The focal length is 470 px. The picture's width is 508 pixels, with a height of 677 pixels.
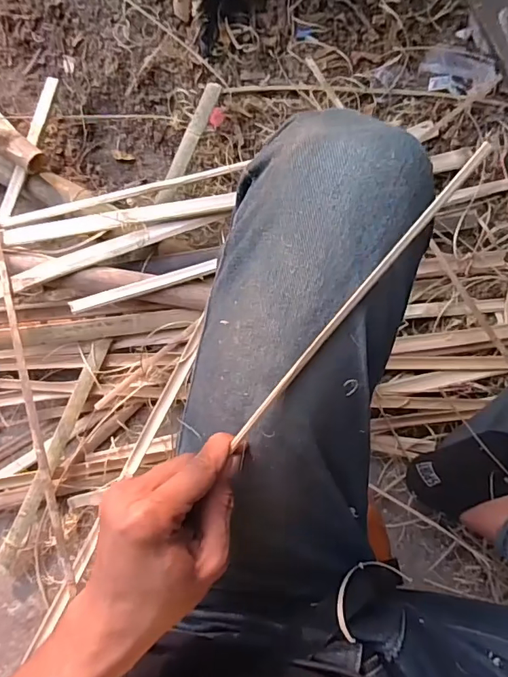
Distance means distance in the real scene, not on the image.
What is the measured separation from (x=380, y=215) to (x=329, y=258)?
0.037m

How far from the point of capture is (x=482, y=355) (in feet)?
2.536

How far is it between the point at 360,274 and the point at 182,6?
731mm

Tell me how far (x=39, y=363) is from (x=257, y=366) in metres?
0.539

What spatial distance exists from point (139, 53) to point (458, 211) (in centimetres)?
60.8

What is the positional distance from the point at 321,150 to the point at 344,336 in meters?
0.109

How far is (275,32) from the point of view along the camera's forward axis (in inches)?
30.55

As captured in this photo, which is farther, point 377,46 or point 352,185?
point 377,46

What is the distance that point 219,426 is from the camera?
322 millimetres

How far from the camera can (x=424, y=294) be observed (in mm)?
768

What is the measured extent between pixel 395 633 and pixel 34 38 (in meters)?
1.049

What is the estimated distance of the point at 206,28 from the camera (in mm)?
785

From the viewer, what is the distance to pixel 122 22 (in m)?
0.821

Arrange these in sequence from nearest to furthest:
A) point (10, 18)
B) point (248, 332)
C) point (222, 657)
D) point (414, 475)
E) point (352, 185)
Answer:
point (352, 185) → point (248, 332) → point (222, 657) → point (414, 475) → point (10, 18)

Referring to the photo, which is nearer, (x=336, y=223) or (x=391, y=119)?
(x=336, y=223)

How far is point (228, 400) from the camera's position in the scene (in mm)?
315

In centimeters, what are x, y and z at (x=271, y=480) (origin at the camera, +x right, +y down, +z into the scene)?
(1.2, 10.0, 33.2)

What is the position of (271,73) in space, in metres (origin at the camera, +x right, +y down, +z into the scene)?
(0.030, -0.447, 0.794)

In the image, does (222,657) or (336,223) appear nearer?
(336,223)

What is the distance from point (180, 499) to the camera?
26.7cm

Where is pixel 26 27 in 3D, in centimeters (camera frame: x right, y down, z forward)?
(-41.1, -56.2, 84.9)

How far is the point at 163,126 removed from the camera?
32.64 inches

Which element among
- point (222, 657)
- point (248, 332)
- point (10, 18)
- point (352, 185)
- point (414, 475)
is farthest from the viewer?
point (10, 18)
